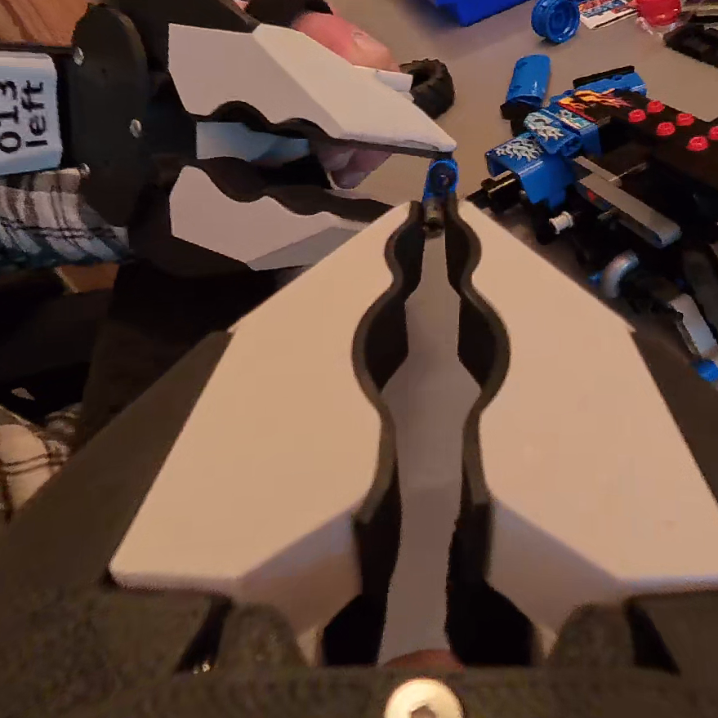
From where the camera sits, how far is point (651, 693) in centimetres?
5.3

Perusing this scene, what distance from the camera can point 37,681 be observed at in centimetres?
6.3

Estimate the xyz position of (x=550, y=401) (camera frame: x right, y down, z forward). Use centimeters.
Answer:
(2.5, 0.5, 8.2)

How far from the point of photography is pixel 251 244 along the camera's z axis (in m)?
0.19

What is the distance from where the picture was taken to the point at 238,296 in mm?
355

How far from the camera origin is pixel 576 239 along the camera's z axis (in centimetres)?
28.3

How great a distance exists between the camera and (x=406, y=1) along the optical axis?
24.09 inches

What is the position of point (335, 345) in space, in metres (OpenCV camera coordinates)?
(-0.002, -0.003, 0.093)

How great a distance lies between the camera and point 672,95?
0.36m

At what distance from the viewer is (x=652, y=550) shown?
66 mm

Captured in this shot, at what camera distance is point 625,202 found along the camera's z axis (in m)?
0.23

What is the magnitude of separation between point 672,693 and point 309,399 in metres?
0.05

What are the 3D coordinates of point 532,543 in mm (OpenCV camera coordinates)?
(19, 18, 70)
